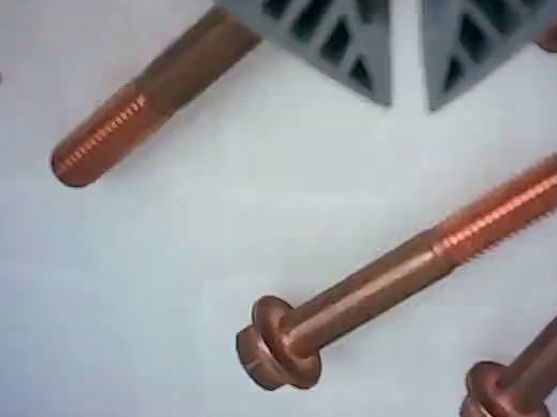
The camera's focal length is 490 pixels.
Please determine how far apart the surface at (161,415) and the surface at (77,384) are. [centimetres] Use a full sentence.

A string stretched from the surface at (161,415) to the surface at (77,384) would measure 2.7 cm.

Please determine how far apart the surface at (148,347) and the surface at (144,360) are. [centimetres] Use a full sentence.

A string stretched from the surface at (148,347) to the surface at (144,360) would measure 0.4 cm.

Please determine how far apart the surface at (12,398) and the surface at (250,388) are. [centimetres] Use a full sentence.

A string stretched from the surface at (12,398) to the surface at (250,388) would measure 7.1 cm.

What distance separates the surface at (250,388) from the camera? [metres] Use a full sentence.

From where the picture was taken, the surface at (250,388) is about 0.156 m away.

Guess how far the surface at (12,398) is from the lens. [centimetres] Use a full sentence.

The camera sees the surface at (12,398) at a depth of 14.1 cm.

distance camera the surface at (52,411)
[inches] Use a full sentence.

From where the picture was taken, the surface at (52,411) is about 5.6 in away.

